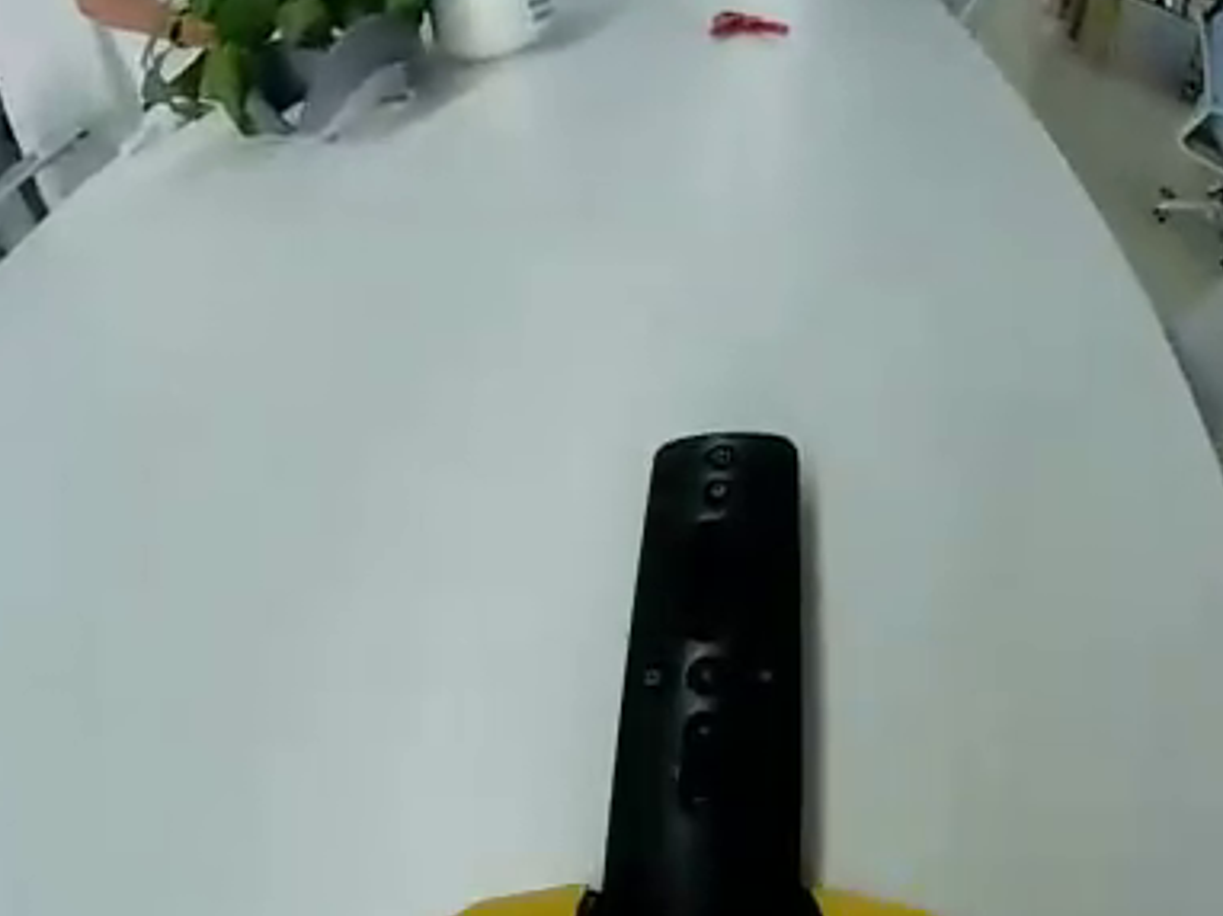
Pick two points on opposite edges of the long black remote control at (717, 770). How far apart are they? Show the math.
Physical size ≈ 3.4 cm
Opposite edges: (615, 763), (803, 776)
Size in pixels = √((803 − 615)² + (776 − 763)²) = 188 px
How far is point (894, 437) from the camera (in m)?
0.191
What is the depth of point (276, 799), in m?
0.135
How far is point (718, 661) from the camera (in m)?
0.123
